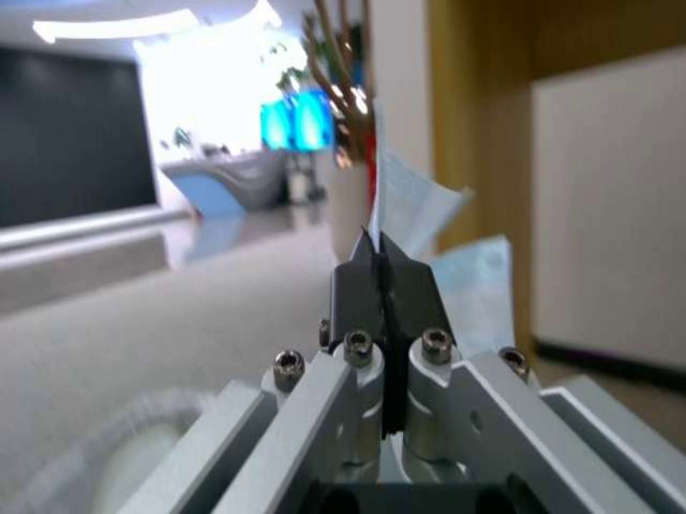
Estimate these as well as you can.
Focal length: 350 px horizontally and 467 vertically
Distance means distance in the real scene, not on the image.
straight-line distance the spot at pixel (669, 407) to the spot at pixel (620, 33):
61cm
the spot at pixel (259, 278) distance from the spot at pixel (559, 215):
163cm
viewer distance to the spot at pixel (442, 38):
41cm
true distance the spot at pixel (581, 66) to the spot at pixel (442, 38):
40cm
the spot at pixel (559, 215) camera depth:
94cm
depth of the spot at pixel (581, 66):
65cm
